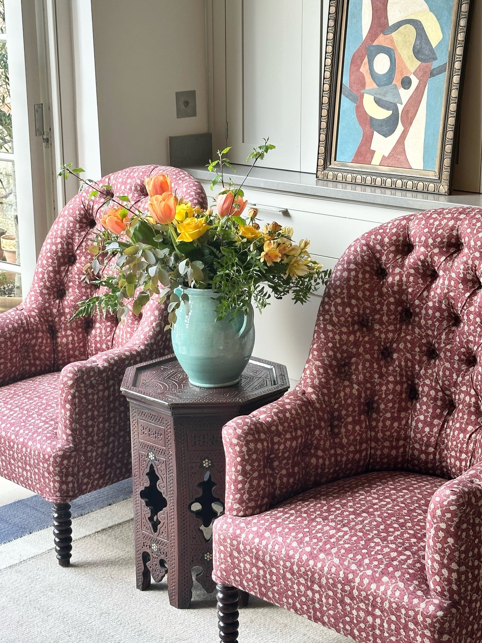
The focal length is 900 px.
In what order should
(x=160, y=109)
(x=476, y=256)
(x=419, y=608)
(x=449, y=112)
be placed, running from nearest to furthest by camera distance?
(x=419, y=608), (x=476, y=256), (x=449, y=112), (x=160, y=109)

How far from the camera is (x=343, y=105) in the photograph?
291 centimetres

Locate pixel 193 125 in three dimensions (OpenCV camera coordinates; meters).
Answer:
(-0.18, -0.76, 3.47)

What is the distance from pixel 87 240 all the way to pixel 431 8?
1277mm

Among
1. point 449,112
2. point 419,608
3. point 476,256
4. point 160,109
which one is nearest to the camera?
point 419,608

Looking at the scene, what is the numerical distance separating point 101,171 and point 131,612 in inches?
63.3

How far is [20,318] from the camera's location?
2.90 meters

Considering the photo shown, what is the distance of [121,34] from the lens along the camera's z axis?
320 cm

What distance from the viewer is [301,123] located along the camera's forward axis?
3.16 meters

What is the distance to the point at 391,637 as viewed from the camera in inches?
68.4

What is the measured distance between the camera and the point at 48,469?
7.94 feet

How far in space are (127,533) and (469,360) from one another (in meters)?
1.18

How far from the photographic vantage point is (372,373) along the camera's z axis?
228 cm

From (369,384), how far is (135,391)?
0.59 m

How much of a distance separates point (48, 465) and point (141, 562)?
1.18 feet

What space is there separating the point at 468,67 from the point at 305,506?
1.42 meters

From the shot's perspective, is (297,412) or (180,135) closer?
(297,412)

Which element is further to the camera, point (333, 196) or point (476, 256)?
point (333, 196)

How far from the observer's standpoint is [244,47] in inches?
130

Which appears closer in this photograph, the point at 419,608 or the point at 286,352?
the point at 419,608

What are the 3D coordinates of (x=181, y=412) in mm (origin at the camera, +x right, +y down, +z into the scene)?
(-144, 220, 2170)

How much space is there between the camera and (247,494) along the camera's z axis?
2007 mm

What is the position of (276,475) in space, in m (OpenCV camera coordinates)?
(0.08, 0.35, 2.05)
